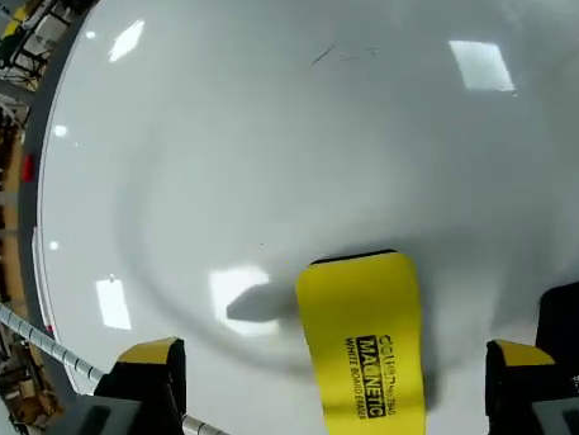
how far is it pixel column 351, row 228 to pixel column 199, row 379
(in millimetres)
Roughly 137 millimetres
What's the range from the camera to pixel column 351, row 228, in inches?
Roughly 5.0 inches
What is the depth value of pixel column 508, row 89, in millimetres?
Roughly 106 millimetres
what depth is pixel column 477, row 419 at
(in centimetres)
Roughly 10.0 centimetres
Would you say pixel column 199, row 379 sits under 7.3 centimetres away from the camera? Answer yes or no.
No
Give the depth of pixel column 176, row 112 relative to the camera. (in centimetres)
Roughly 15.8 centimetres
